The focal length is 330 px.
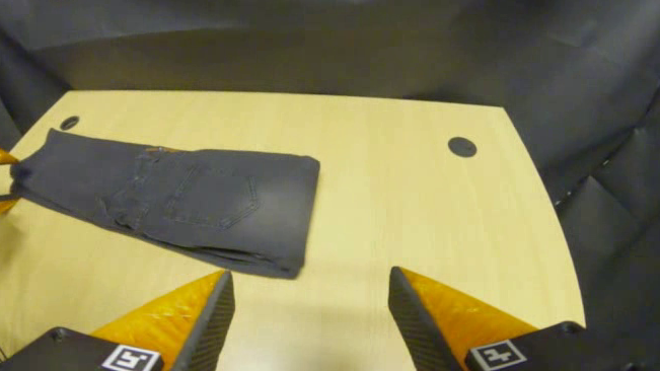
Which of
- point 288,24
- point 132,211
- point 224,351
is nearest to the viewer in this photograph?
point 224,351

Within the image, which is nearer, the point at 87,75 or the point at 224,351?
the point at 224,351

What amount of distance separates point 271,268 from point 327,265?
0.070 m

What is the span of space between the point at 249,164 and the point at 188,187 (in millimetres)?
97

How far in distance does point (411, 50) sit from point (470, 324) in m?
0.549

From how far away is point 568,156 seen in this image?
0.629 metres

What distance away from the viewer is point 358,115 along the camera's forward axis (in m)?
0.607

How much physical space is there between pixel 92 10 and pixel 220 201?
57.9cm

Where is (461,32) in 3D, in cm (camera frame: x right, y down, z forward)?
(23.9, -29.4, 48.1)

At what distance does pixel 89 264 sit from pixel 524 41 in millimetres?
836

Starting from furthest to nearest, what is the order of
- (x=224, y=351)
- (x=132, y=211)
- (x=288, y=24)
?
(x=288, y=24) → (x=132, y=211) → (x=224, y=351)

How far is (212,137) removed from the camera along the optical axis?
1.874ft

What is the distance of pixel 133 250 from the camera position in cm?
39.7

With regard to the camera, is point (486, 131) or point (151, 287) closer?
point (151, 287)

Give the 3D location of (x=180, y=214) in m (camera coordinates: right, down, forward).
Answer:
(-0.195, 0.048, 0.399)

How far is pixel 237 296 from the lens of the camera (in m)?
0.368

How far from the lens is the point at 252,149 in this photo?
1.803 feet

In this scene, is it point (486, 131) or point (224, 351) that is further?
point (486, 131)

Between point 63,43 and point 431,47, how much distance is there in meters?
0.847

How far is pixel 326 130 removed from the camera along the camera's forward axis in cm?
57.9

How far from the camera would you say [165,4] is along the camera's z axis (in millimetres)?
469

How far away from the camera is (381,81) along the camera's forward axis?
0.601m

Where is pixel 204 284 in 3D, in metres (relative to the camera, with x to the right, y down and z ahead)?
(-0.056, 0.053, 0.136)
